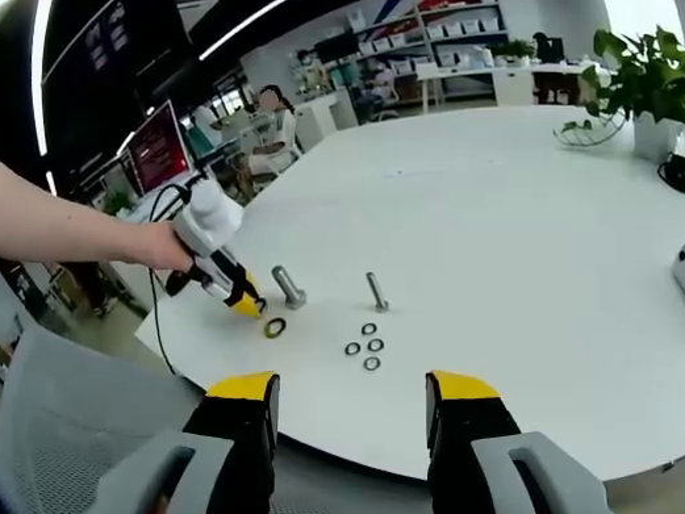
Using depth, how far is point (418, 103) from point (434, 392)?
Best guess: 516.7 cm.

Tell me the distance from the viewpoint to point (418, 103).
That's 425.3 cm.

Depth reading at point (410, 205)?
Looks like 51.8 cm.

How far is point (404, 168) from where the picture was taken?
Depth: 65.9 cm.

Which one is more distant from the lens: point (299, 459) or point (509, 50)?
Point (509, 50) is further.

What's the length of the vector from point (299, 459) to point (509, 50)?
That's roughly 367.7 cm.

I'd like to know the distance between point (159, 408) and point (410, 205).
~57.7 cm

